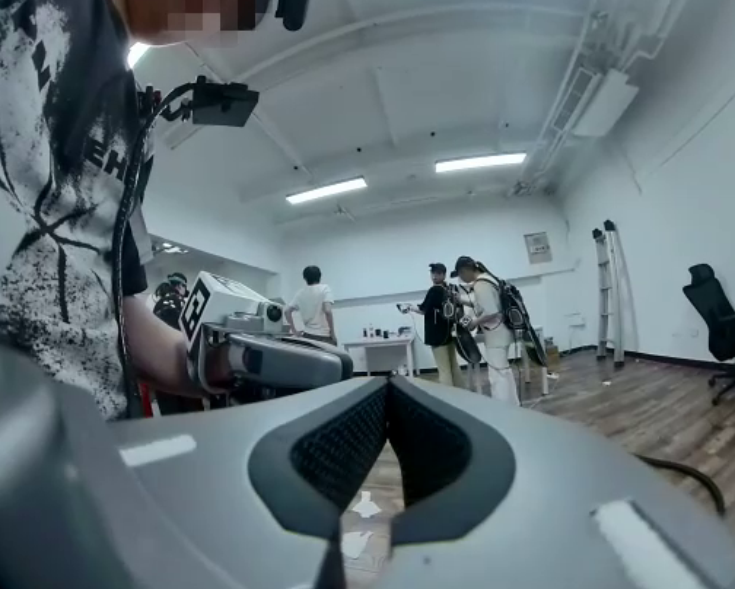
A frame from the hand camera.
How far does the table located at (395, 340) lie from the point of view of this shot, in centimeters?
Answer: Approx. 299.5 centimeters
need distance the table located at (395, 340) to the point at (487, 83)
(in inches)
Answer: Approx. 134.7 inches
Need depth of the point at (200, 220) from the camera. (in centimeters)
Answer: Approx. 273.3 centimeters
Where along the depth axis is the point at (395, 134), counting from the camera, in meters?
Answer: Approx. 2.434 meters
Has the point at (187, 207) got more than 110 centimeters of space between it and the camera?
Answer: Yes
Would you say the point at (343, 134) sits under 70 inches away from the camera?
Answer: No
